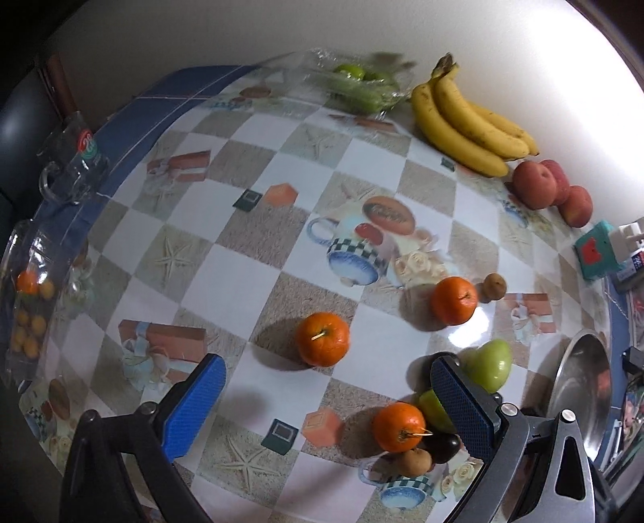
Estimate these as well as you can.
what depth is the spot at (386, 183) at
Use centimeters.
Answer: 23.6 cm
Give the depth of the spot at (296, 398) relative to the camera. Use centimeters.
Answer: 16.3 cm
Need depth of the spot at (281, 492) from the camera. Use centimeters.
Answer: 13.4 cm
